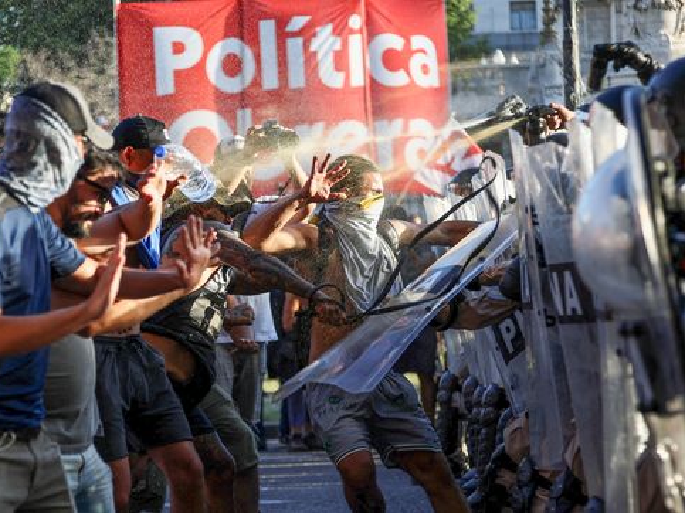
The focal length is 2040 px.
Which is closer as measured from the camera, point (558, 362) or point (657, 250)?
point (657, 250)

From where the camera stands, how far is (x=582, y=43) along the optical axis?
959 inches

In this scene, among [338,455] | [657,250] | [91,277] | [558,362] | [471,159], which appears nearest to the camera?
[657,250]

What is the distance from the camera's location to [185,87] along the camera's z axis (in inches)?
573

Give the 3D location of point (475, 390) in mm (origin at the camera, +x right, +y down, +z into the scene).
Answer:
(670, 673, 10263)

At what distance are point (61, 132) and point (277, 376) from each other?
11.9 metres

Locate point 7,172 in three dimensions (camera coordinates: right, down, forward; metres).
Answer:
(-0.89, -0.22, 5.41)

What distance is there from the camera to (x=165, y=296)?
5.81m

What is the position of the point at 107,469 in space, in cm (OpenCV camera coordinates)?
(-70, 63, 603)

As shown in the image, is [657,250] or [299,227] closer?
[657,250]

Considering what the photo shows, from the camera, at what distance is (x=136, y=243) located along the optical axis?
7.18m

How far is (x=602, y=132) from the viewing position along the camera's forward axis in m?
5.78

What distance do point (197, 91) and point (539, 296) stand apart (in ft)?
25.1

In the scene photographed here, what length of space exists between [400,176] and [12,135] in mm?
8755

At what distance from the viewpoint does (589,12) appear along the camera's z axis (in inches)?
878

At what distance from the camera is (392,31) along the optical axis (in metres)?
15.1

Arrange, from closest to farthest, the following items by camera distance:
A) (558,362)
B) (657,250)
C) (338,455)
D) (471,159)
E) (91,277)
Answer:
(657,250) → (91,277) → (558,362) → (338,455) → (471,159)

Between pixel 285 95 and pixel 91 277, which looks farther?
pixel 285 95

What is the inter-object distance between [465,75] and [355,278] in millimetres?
37364

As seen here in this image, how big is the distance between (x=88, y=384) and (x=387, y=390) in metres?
2.65

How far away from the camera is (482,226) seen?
9240 millimetres

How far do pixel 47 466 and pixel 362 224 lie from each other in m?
3.82

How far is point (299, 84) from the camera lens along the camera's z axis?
48.3 ft
